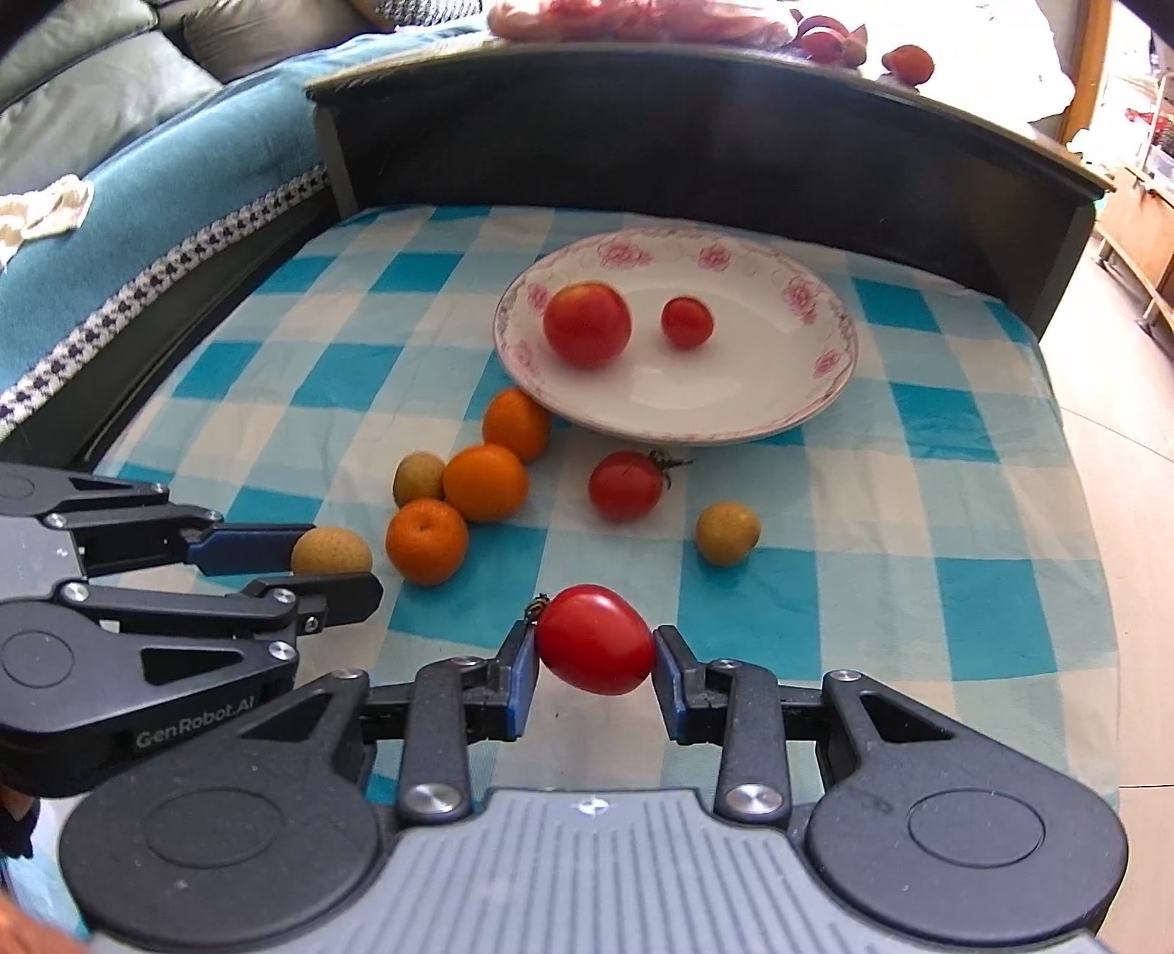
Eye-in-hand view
By the rule that equal-sized things look smaller with distance, which of two equal-sized objects at these positions would seem smallest, the red tomato seen at (593, 641) or the orange seen at (425, 531)?
[A] the orange
[B] the red tomato
Answer:
A
If the two objects were slid sideways until they lined up along the camera's line of sight, which would be blocked from view, the red tomato seen at (593, 641) or the orange seen at (425, 531)?
[A] the orange
[B] the red tomato
Answer:
A
Suppose you trimmed away the left half of the picture. Would most of the flowered white plate seen at (776, 359) remain?
[A] yes
[B] no
Answer:
A
